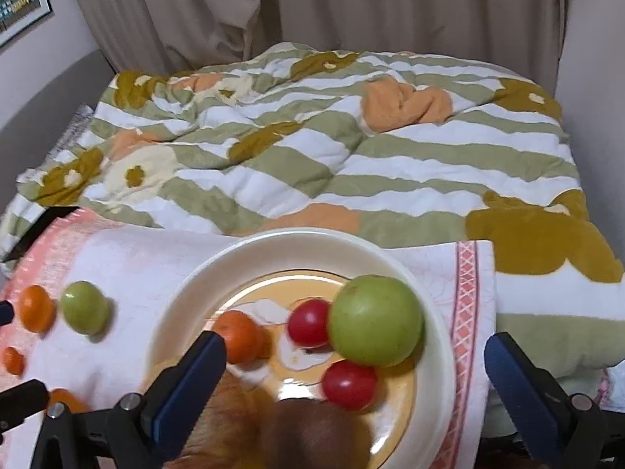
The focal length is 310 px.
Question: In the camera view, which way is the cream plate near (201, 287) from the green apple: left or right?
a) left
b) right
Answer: a

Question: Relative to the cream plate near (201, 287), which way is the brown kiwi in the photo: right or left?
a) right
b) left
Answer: a

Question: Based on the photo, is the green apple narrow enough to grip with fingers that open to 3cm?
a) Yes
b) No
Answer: b

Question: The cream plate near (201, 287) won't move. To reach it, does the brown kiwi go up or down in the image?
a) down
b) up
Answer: b

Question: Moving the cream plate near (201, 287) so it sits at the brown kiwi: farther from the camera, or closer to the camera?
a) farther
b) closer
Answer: b

